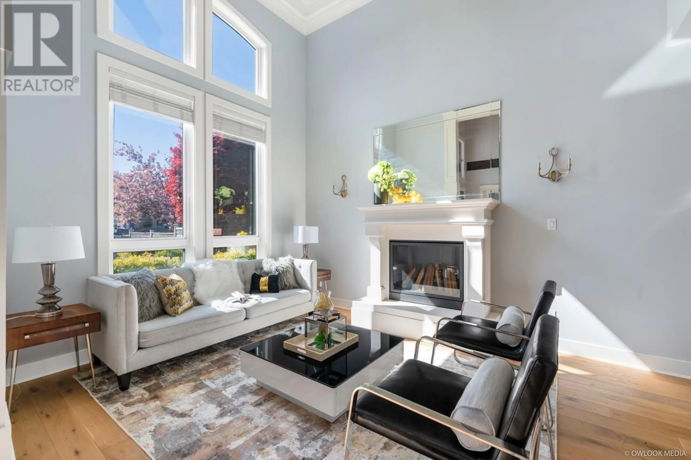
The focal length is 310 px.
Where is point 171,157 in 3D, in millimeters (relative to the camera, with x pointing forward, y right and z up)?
(3512, -2003, 829)

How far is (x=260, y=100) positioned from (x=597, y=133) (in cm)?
402

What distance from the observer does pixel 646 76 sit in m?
2.66

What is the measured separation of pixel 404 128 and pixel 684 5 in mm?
2510

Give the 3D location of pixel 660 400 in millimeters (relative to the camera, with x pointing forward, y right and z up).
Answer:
(2182, 2253, -1216)

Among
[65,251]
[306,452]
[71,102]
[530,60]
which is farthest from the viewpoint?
[530,60]

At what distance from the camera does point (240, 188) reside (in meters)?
4.21

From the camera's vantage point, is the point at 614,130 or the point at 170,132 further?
the point at 170,132

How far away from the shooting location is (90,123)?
282 centimetres

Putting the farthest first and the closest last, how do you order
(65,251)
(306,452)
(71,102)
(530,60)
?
(530,60) → (71,102) → (65,251) → (306,452)

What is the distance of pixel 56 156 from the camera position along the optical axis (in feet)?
8.60

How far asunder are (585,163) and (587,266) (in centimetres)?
98

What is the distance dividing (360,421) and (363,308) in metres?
2.36

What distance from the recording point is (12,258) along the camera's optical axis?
225 cm

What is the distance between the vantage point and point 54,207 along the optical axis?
8.57 ft

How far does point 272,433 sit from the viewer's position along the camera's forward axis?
181cm

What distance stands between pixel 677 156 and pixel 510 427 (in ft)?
9.81

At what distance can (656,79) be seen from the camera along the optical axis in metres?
2.62

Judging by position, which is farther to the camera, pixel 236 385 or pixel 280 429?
pixel 236 385

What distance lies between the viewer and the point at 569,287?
2.98 m

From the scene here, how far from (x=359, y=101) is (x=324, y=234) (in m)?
2.05

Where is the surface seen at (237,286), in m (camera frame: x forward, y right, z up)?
(3.58, -1.27, -0.66)

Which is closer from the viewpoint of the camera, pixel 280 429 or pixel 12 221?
pixel 280 429
